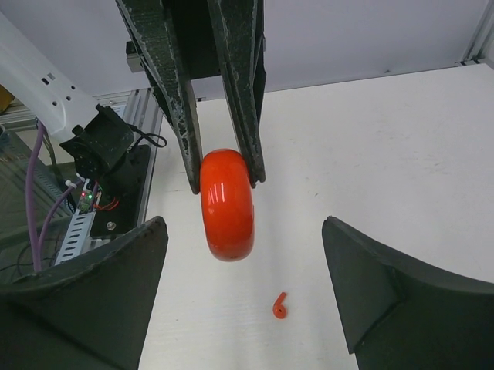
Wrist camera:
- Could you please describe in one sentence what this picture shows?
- A robot gripper is holding a shiny orange-red, rounded object above a plain white surface, with a small orange-red item lying below and part of a robot arm and some cables at the left.
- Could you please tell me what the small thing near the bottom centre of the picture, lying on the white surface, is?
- It is a small orange-red object with a rounded end and a thin, stem-like part.
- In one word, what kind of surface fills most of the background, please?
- Table
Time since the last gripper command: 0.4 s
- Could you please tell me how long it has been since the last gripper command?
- 0.4 seconds
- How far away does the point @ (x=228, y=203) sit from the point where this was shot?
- 11.2 cm
